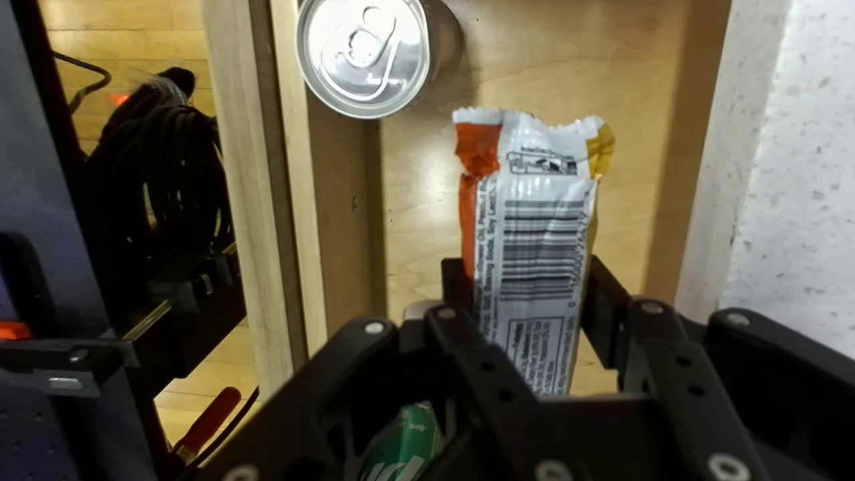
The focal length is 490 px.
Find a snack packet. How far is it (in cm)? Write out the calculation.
Pixel: (535, 234)
Opposite edges: (461, 248), (590, 257)
Apparent size = √((590 − 461)² + (257 − 248)²) = 129 px
Real size ≈ 3.8 cm
Distance = focal length × real size ÷ apparent size = 490 × 3.8 ÷ 129 = 14.4 cm
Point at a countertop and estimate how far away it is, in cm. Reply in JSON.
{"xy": [794, 220], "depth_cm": 14.0}
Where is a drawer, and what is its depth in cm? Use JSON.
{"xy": [344, 220], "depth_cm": 27.3}
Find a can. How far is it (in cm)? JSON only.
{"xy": [363, 57], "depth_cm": 18.8}
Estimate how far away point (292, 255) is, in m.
0.236
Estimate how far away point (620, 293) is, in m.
0.139
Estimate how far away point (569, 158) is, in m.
0.137
